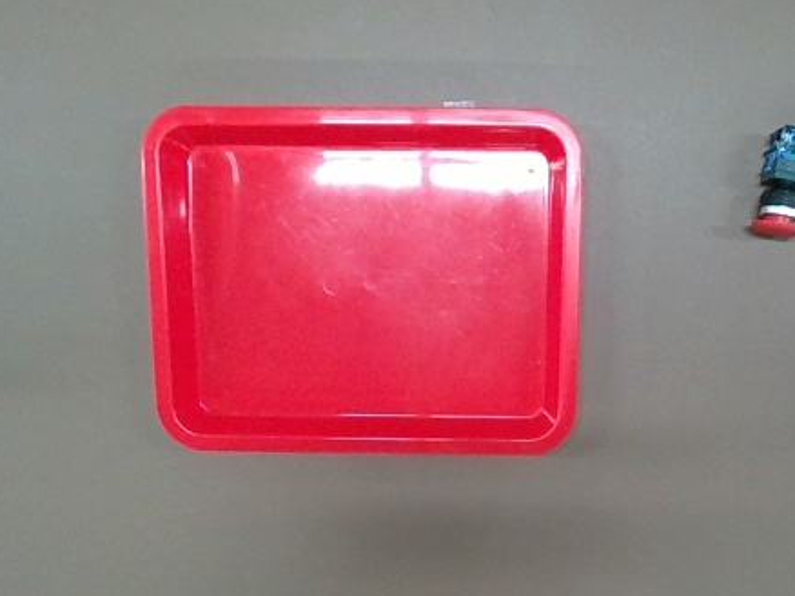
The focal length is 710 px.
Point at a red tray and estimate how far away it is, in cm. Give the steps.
Location: (367, 282)
Endpoints: (148, 279), (579, 281)
Span in pixels = √((579 - 148)² + (281 - 279)²) = 431 px
Real span ≈ 32.9 cm
Distance from the camera = focal length · real span / span in pixels = 710 · 32.9 / 431 = 54.2 cm
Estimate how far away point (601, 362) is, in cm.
57.6
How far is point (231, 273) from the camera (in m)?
0.562
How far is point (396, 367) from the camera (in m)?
0.575
